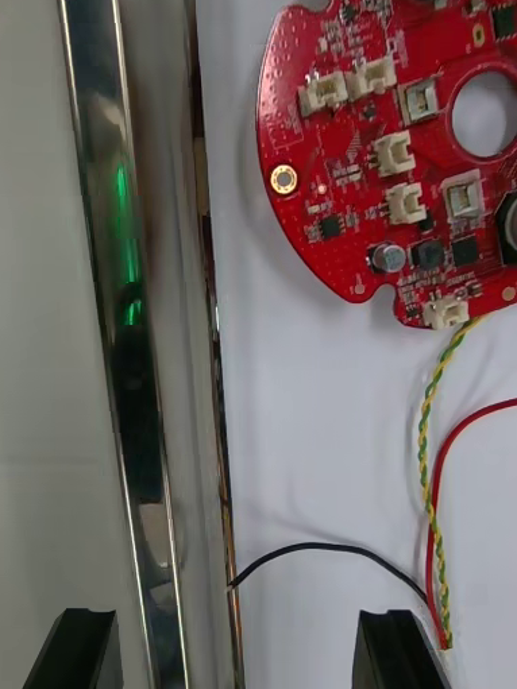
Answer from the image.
distance camera to the point at (429, 181) (centimeters) = 12.5
distance between the point at (185, 535) and the point at (429, 181) (centimeters) = 10.6
the point at (293, 366) or the point at (191, 144) farther away = point at (293, 366)
